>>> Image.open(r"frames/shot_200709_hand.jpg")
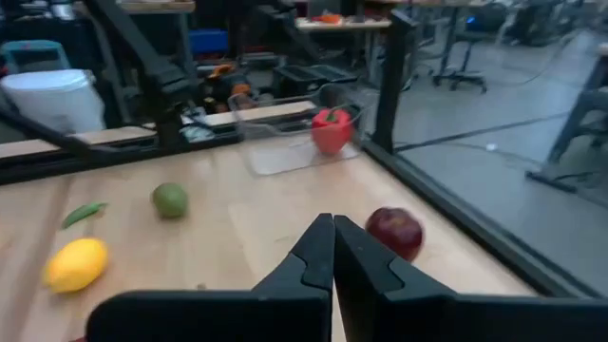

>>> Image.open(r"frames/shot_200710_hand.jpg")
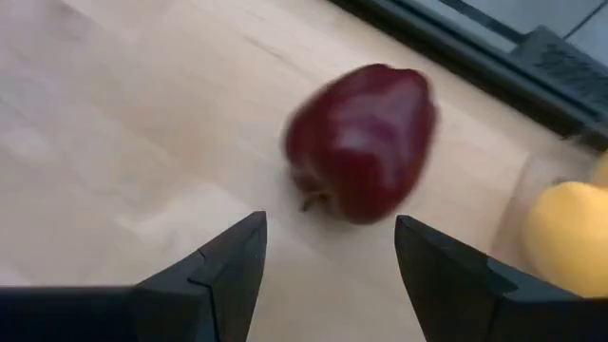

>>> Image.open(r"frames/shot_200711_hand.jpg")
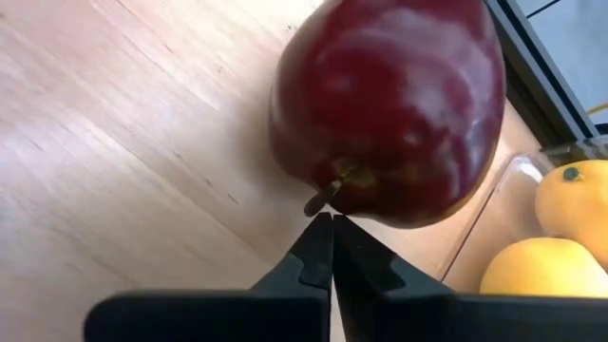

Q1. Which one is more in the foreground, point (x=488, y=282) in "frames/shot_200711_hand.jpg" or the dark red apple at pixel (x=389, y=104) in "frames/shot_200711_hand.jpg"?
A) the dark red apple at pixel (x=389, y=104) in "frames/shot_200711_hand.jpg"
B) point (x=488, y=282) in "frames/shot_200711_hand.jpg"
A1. A

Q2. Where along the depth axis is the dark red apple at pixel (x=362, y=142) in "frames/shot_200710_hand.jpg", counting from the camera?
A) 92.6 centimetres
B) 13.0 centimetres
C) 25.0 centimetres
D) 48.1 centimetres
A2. B

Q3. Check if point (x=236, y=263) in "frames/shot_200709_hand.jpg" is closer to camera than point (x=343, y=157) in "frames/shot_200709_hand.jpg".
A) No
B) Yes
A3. B

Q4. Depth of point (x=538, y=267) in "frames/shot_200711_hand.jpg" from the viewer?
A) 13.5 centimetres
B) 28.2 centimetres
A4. A

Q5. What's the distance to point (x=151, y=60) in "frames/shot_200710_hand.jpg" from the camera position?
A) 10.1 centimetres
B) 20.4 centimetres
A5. B

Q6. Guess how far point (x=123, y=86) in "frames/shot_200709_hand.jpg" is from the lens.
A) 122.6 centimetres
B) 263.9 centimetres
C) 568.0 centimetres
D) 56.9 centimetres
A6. B

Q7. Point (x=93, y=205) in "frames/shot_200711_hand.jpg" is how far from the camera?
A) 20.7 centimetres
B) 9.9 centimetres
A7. B

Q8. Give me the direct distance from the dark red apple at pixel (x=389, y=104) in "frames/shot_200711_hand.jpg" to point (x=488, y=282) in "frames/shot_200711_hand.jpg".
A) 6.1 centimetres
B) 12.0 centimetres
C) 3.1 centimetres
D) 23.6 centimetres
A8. B

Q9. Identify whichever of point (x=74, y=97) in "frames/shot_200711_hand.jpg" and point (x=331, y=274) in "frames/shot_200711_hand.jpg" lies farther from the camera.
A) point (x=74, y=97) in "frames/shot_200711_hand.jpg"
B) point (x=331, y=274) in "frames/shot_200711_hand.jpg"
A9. A

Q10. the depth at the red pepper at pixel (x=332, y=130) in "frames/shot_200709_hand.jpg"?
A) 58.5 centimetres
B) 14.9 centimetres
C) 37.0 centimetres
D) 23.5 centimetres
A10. A

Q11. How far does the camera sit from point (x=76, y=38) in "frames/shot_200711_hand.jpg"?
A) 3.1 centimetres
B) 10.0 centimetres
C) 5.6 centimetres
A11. B

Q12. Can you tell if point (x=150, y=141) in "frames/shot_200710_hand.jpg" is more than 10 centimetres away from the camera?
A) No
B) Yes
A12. B

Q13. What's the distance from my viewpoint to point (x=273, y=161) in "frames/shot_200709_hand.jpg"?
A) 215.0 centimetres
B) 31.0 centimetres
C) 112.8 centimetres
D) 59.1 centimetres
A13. D

